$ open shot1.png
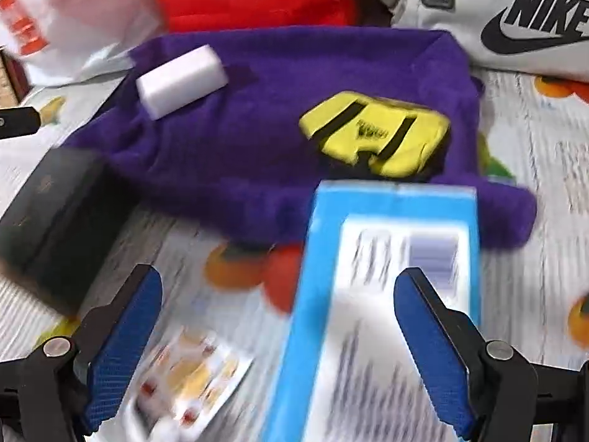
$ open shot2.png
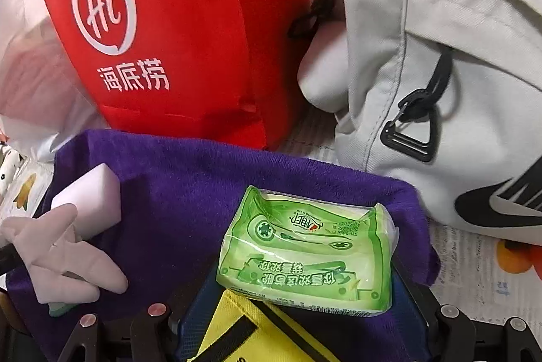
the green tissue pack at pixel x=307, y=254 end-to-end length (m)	0.073
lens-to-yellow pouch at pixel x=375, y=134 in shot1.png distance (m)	0.272
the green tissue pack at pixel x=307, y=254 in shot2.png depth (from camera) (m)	0.103
